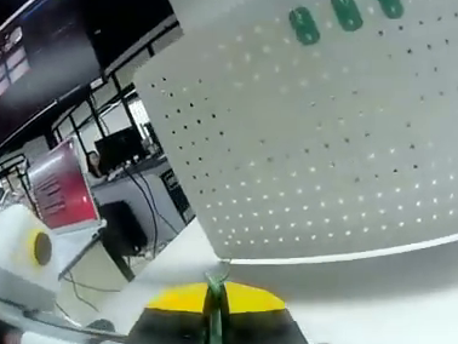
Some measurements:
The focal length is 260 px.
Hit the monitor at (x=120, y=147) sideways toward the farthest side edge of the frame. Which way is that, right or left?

right

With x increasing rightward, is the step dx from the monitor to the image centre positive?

yes

